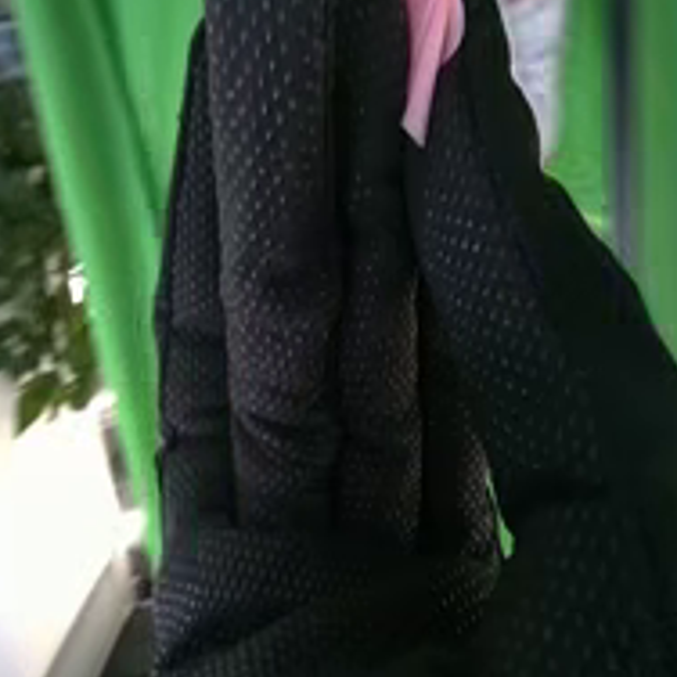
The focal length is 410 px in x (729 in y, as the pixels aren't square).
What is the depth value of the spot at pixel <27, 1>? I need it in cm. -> 81.1 cm
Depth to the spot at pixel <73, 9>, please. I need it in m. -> 0.889 m
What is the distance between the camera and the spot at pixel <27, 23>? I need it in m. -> 0.823 m
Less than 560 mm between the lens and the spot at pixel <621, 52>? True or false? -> True
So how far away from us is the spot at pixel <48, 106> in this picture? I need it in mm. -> 877 mm
